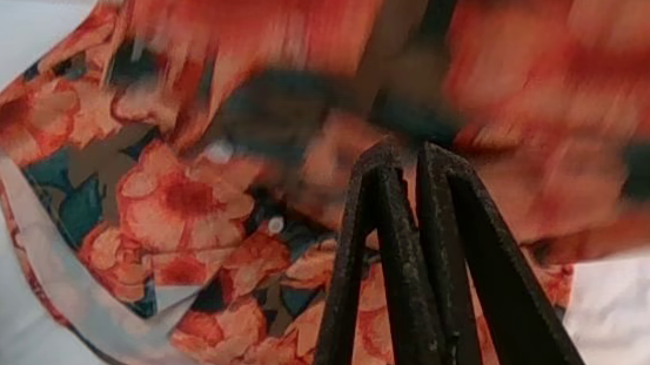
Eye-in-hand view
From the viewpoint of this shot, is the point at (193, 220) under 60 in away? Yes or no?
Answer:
yes
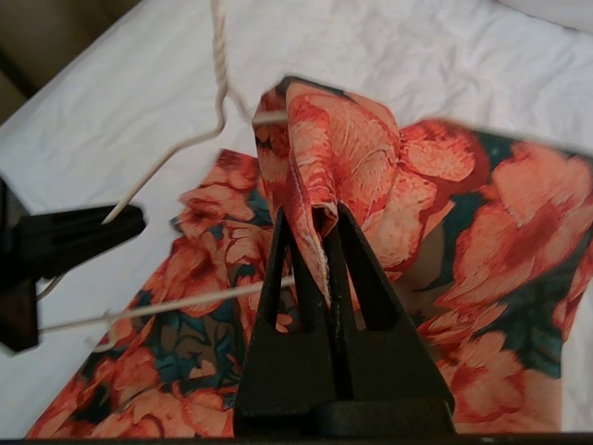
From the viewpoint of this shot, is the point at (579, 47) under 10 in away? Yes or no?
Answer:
no
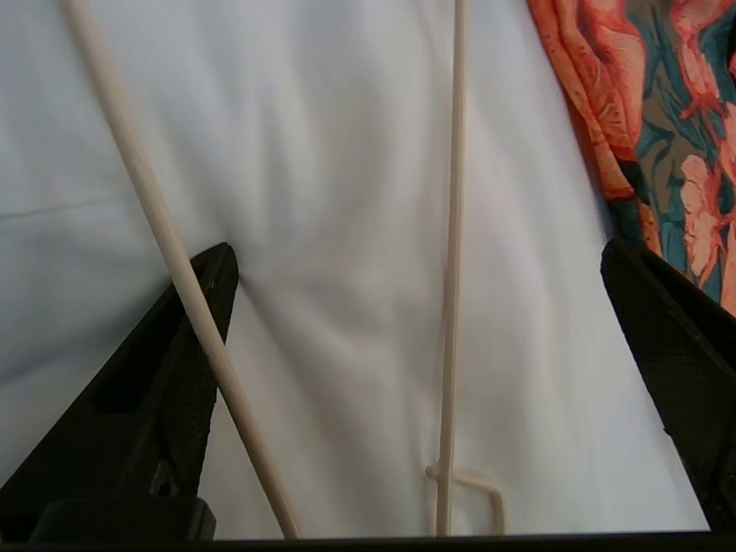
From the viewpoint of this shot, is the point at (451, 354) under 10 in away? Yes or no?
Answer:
yes
